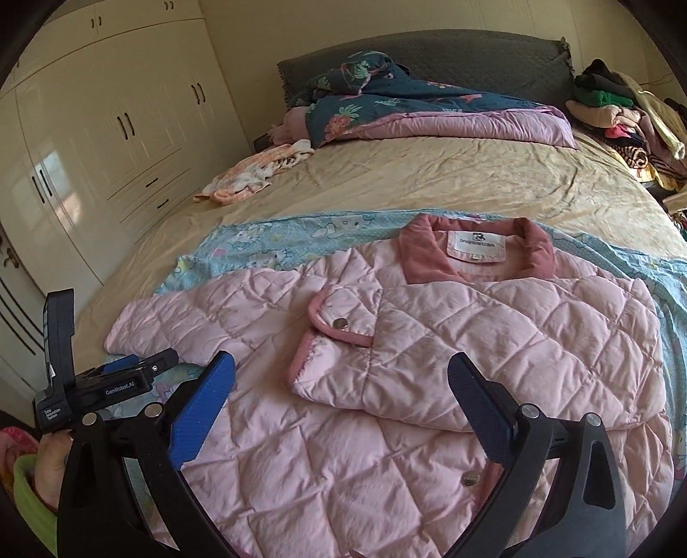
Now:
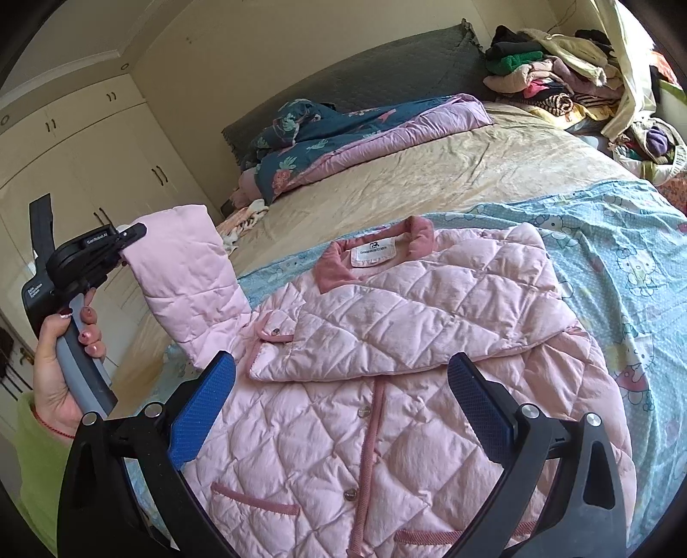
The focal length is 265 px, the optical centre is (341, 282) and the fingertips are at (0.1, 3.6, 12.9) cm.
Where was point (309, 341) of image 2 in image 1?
[402, 357]
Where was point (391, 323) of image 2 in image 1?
[531, 365]
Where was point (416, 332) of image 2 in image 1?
[558, 385]
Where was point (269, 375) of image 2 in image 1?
[329, 397]
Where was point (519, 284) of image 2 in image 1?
[642, 351]
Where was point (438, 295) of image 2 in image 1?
[578, 340]
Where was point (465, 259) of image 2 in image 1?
[600, 302]
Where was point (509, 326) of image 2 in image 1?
[631, 398]
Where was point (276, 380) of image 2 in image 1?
[338, 406]
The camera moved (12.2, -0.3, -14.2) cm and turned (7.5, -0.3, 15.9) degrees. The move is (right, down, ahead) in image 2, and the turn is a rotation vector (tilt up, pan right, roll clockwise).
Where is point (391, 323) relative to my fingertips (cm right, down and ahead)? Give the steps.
Same point in image 1: (531, 365)
Lens distortion: too large to triangulate
Depth ~ 30.4 cm
Right of the camera = (x - centre x) * depth / focal length = (391 - 341) * 30.4 / 265 = 5.7 cm
Down from the camera = (y - centre y) * depth / focal length = (323 - 282) * 30.4 / 265 = 4.7 cm
From the fingertips = (right, down, depth) - fingertips = (5.7, 4.7, 30.4) - (0.1, 3.6, 12.9) = (5.6, 1.1, 17.5) cm
Between the fingers? no
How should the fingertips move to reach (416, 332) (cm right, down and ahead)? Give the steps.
Same point in image 1: (558, 385)
Lens distortion: too large to triangulate
Depth ~ 28.4 cm
Right of the camera ~ 8.4 cm
Down from the camera ~ 5.6 cm
From the fingertips = (right, down, depth) - fingertips = (8.4, 5.6, 28.4) - (0.1, 3.6, 12.9) = (8.3, 2.0, 15.5) cm
Between the fingers? no
